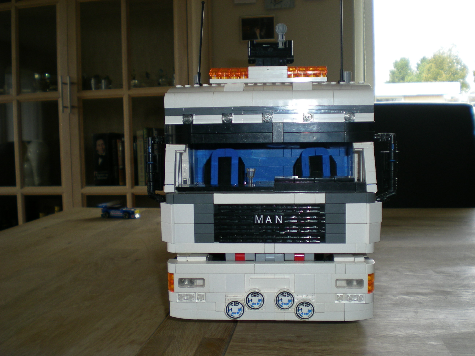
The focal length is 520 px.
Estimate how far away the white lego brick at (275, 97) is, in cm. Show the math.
Opposite edges: (252, 98), (292, 97)
Real size ≈ 3.2 cm
Size in pixels = sqrt((292 - 252)^2 + (98 - 97)^2) = 40 px
Depth = focal length * real size / size in pixels = 520 * 3.2 / 40 = 41.6 cm
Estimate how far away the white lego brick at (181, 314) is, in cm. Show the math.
Opposite edges: (170, 312), (196, 315)
Real size ≈ 2.2 cm
Size in pixels = sqrt((196 - 170)^2 + (315 - 312)^2) = 26 px
Depth = focal length * real size / size in pixels = 520 * 2.2 / 26 = 44.0 cm
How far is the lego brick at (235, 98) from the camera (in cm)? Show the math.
Opposite edges: (213, 99), (252, 98)
Real size ≈ 3.2 cm
Size in pixels = sqrt((252 - 213)^2 + (99 - 98)^2) = 39 px
Depth = focal length * real size / size in pixels = 520 * 3.2 / 39 = 42.7 cm
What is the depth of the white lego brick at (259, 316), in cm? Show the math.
Opposite edges: (240, 317), (275, 317)
Real size ≈ 2.8 cm
Size in pixels = 275 - 240 = 35 px
Depth = focal length * real size / size in pixels = 520 * 2.8 / 35 = 41.6 cm
